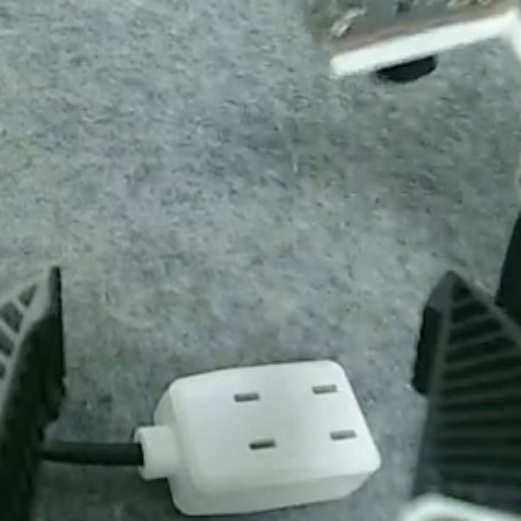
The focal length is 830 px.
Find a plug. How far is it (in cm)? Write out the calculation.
Location: (273, 435)
Opposite edges: (143, 453), (364, 423)
Size in pixels = √((364 − 143)² + (453 − 423)²) = 223 px
Real size ≈ 5.4 cm
Depth = focal length × real size / size in pixels = 830 × 5.4 / 223 = 20.1 cm
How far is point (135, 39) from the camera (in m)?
0.310
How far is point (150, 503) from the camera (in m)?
0.195
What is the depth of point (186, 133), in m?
0.283
